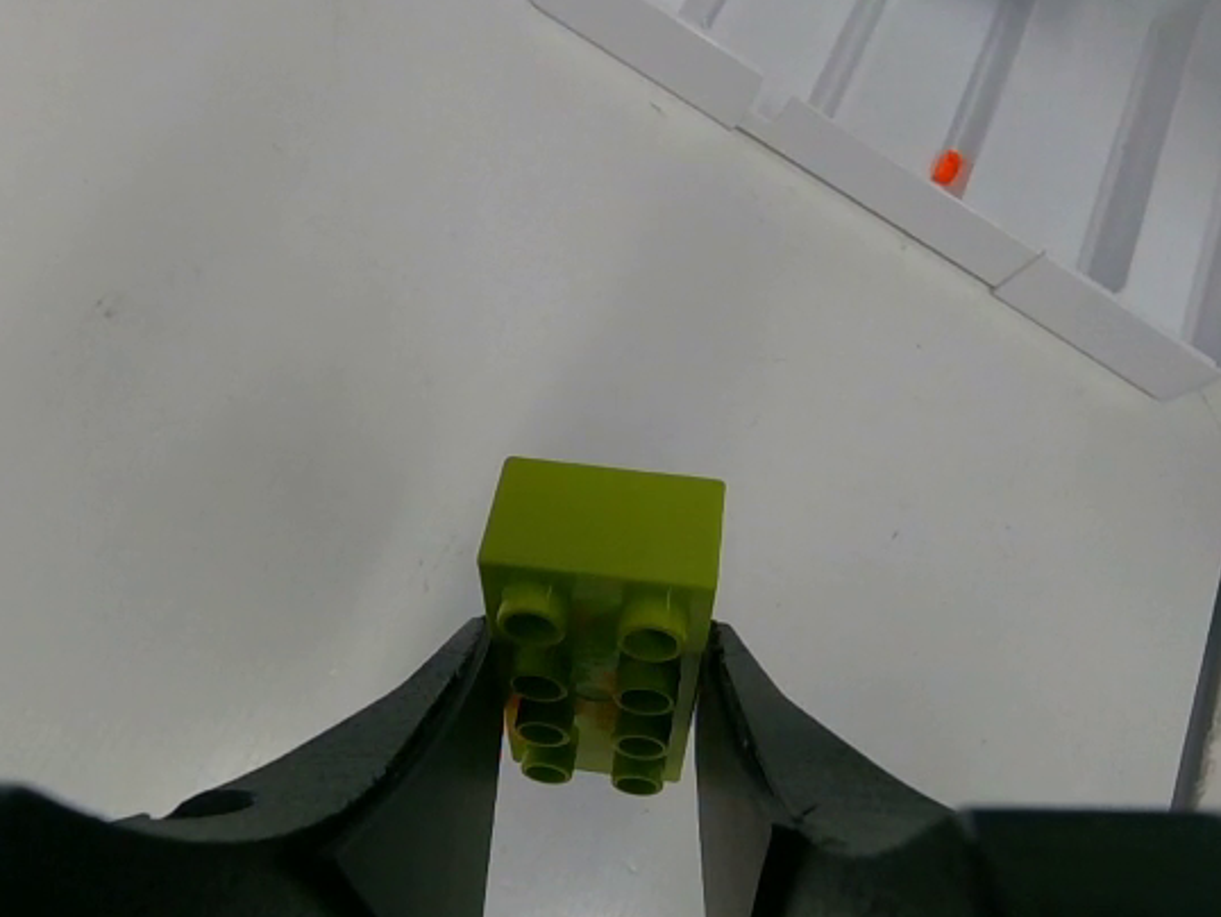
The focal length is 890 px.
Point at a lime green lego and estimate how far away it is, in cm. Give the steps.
Pixel: (598, 554)
Edge pixels: (488, 616), (705, 640)
Size in pixels = √((705 - 488)² + (640 - 616)²) = 218 px
Actual size ≈ 3.0 cm
Distance from the camera = focal length · actual size / size in pixels = 890 · 3.0 / 218 = 12.2 cm
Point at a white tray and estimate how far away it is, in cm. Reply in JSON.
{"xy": [1117, 119], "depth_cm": 54.8}
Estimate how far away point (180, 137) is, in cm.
38.1
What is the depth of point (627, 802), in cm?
37.3
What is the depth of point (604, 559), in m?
0.12
